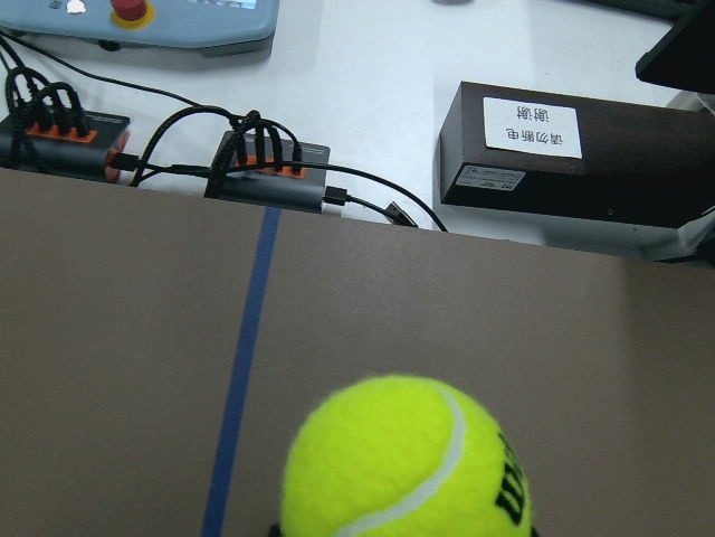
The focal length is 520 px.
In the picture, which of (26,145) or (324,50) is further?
(324,50)

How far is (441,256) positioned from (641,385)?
144mm

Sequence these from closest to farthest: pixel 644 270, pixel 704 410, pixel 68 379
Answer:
pixel 68 379 → pixel 704 410 → pixel 644 270

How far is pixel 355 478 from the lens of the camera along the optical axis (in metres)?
0.118

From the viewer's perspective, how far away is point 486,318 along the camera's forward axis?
319mm

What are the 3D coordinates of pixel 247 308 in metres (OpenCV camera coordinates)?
(-0.065, 0.025, 0.305)

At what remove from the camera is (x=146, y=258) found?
12.18 inches

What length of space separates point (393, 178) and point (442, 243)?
149 mm

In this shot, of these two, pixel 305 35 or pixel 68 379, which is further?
pixel 305 35

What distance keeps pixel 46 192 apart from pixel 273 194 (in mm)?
159

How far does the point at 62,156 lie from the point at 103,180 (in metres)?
0.035

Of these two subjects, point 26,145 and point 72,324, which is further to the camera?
point 26,145

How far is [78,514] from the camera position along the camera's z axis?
25.9 cm

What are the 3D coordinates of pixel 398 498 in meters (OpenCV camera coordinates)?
(0.009, 0.050, 0.112)

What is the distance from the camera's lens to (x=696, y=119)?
444 mm

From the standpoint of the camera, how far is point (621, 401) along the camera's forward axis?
310mm

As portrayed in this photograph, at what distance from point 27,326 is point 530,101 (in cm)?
39.8

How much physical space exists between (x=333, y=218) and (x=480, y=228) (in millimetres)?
179

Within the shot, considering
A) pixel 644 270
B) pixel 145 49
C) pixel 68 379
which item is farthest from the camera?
pixel 145 49

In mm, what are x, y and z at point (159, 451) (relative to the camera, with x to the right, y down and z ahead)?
(-105, 98, 273)

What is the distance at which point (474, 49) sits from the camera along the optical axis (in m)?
0.534

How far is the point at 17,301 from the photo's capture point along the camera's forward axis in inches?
11.51

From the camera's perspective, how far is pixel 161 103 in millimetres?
473
